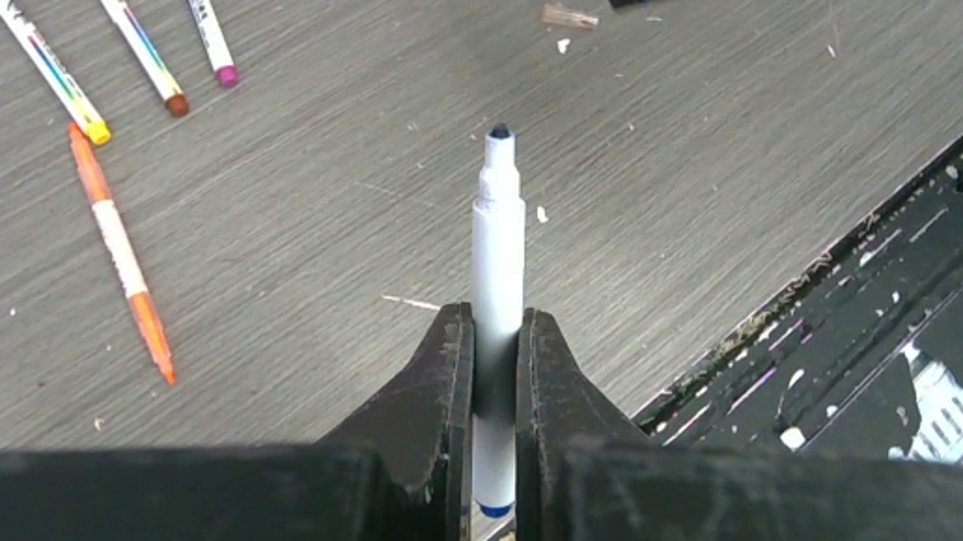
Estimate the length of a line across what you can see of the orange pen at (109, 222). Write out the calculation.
True size ≈ 13.5 cm
Endpoints: (71, 126), (172, 381)
Size in pixels = sqrt((172 - 71)^2 + (381 - 126)^2) = 274 px
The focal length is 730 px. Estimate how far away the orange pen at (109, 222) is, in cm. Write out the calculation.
Depth = focal length * true size / size in pixels = 730 * 13.5 / 274 = 36.0 cm
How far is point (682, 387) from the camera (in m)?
0.39
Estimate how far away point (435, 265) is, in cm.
38.1
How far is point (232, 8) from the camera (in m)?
0.39
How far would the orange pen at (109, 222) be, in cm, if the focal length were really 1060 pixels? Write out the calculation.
Depth = focal length * true size / size in pixels = 1060 * 13.5 / 274 = 52.2 cm
